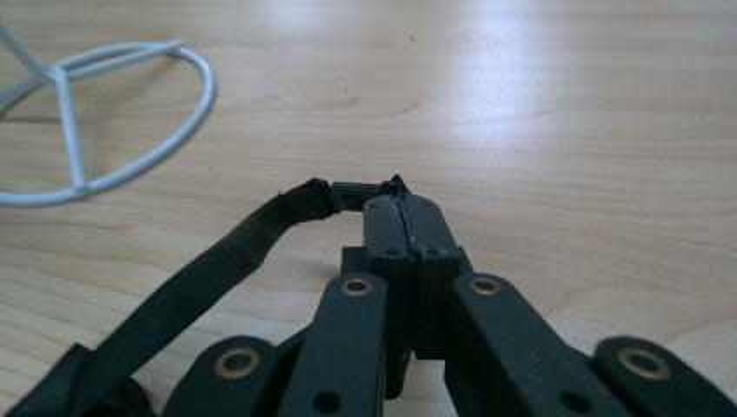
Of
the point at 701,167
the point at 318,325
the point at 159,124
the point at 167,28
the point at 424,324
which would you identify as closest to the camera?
the point at 318,325

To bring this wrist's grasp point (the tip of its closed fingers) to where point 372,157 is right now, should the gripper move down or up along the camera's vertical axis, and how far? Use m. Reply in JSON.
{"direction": "up", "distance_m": 0.031}

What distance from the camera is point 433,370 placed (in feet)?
0.396

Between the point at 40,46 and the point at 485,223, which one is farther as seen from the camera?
the point at 40,46

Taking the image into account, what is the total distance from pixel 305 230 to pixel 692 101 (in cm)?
19.8

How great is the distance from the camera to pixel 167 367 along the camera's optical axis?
0.374 feet

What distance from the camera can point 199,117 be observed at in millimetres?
204

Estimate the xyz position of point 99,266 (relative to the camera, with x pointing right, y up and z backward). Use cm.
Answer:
(-11.1, -2.4, -15.6)

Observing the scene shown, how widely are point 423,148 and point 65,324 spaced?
16.3cm

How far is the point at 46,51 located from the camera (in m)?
0.270

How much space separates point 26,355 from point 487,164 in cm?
19.5

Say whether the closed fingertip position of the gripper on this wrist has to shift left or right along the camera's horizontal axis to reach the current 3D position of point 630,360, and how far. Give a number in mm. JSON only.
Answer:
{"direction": "right", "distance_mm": 30}

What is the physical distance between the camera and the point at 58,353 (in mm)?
135

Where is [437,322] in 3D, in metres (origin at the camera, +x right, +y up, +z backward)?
(0.015, -0.024, -0.081)

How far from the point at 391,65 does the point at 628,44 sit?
0.450 feet

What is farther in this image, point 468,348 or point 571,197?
point 571,197

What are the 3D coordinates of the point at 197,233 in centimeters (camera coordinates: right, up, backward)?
(-7.3, -1.1, -16.2)

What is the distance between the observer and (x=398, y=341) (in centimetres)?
8.4

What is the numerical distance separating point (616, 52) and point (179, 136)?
24.4 cm

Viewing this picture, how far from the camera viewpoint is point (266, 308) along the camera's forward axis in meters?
0.139

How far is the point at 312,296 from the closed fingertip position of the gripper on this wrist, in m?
0.048

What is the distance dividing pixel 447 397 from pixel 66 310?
0.145m

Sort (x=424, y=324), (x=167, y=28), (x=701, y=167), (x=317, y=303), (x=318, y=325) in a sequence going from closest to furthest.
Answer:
(x=318, y=325)
(x=424, y=324)
(x=317, y=303)
(x=701, y=167)
(x=167, y=28)

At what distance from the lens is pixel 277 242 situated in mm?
154

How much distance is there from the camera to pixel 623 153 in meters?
0.168

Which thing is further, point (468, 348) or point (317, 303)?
point (317, 303)

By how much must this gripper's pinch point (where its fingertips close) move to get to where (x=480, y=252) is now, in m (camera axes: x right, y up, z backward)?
(0.034, -0.011, -0.033)
